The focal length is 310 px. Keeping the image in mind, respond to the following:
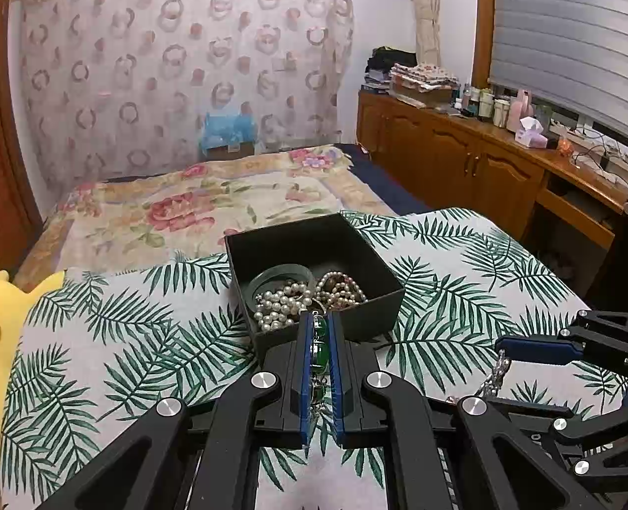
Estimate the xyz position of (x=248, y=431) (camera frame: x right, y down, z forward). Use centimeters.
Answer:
(-1.6, 4.2, 6.2)

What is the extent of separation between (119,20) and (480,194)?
2299 mm

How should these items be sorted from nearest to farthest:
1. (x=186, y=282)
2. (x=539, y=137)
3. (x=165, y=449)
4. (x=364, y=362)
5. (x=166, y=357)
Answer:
(x=165, y=449)
(x=364, y=362)
(x=166, y=357)
(x=186, y=282)
(x=539, y=137)

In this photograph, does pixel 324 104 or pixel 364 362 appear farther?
pixel 324 104

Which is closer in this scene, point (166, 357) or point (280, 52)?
point (166, 357)

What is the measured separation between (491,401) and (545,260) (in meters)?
1.544

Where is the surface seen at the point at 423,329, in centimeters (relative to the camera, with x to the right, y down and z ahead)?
(10.6, 7.3, 27.8)

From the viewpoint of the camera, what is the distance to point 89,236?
2.801ft

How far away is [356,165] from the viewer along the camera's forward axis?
136.3 cm

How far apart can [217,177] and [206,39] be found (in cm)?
106.8

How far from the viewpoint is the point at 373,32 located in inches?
69.57

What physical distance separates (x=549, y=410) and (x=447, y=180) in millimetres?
1599

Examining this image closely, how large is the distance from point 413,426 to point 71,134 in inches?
88.90

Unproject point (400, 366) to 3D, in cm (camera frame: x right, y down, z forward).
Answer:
(7.5, 9.8, 24.7)

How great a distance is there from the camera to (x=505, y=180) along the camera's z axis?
45.22 inches

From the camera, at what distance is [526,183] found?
1.043m

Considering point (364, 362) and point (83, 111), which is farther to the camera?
point (83, 111)

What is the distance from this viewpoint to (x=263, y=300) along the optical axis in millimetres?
268

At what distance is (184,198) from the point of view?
1096 mm

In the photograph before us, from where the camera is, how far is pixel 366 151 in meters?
2.173

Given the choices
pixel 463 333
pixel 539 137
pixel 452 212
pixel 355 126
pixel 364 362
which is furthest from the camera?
pixel 355 126

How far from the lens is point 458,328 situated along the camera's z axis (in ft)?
0.910

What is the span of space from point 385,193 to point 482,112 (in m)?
0.976
